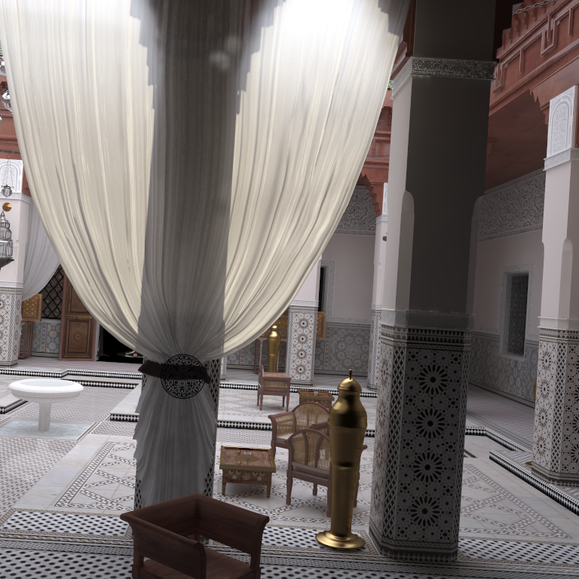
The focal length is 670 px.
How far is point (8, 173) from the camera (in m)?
5.124
